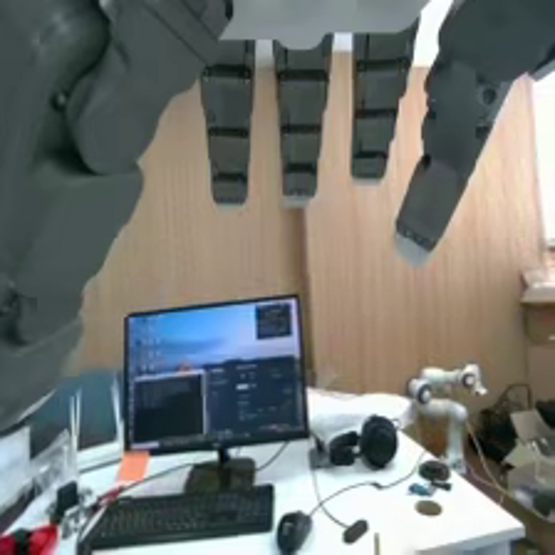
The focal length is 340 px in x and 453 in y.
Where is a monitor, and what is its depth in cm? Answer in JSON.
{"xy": [216, 372], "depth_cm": 101.5}
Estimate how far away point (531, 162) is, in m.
3.006
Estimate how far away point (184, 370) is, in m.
1.017
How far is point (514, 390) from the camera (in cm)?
288.7
